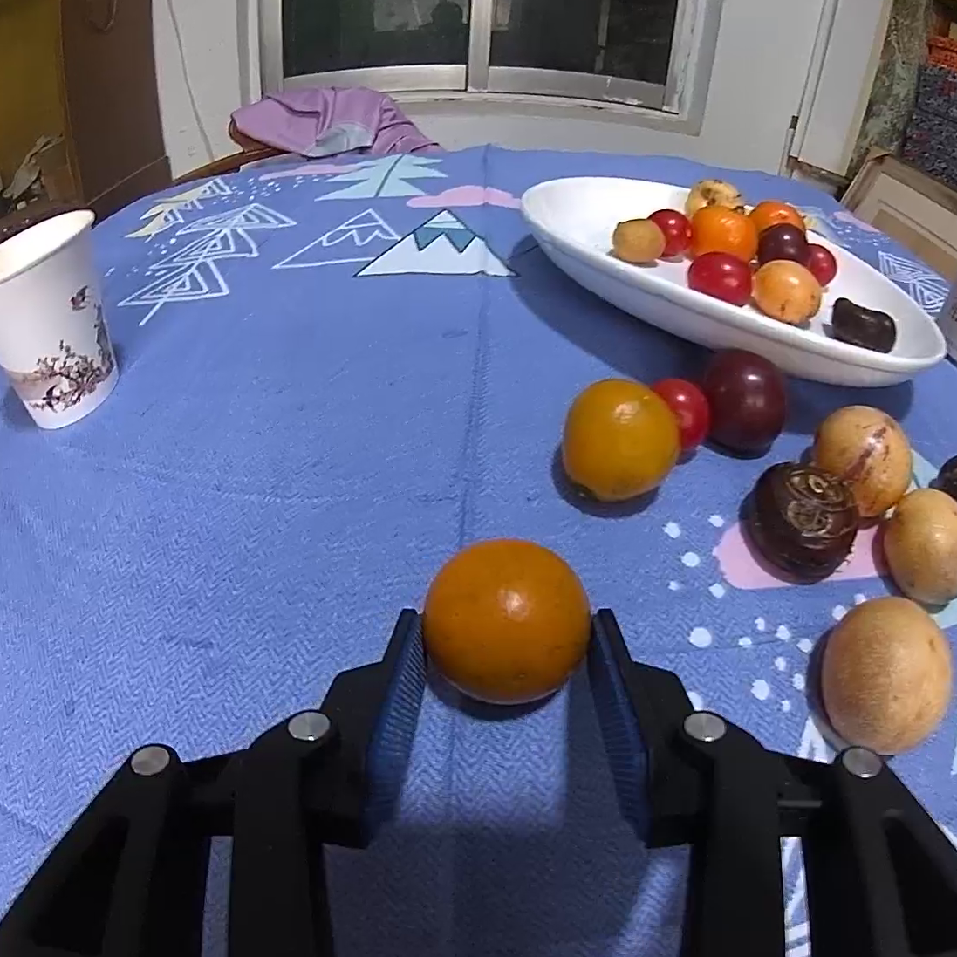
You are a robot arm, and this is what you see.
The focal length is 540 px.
### Setting something down next to the plum but not between the orange at pixel column 507, row 617 and the plum, which side of the plum should it go, right or left?
Right.

### Would a person facing the camera need to reach to their left to get the plum?
Yes.

### If someone looks at this photo as it is, which side, left or right, should they search for the purple cloth at pixel column 331, row 124?
Left.

### In standard image coordinates, where y grows downward, which of the yellow-orange fruit at pixel column 620, row 451 or the orange at pixel column 507, row 617 has the smaller y value?
The yellow-orange fruit.

